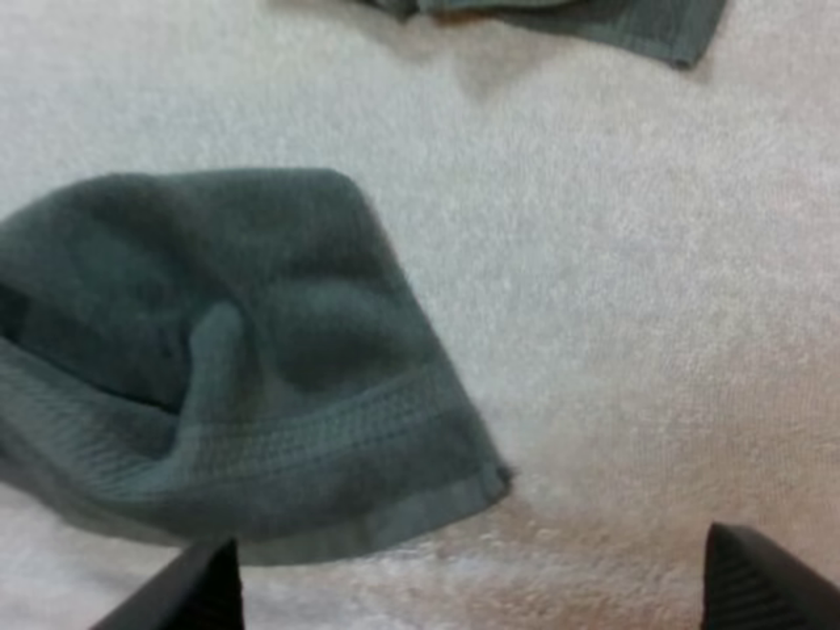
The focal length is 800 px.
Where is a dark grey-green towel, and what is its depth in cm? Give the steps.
Pixel: (226, 366)
Endpoints: (253, 171), (253, 540)
Apparent size = 540 - 171 = 369 px
Actual size ~ 18.4 cm
Depth = focal length * actual size / apparent size = 800 * 18.4 / 369 = 39.9 cm
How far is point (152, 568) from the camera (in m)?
0.386
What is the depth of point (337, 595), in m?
0.373
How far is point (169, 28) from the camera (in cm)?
47.2
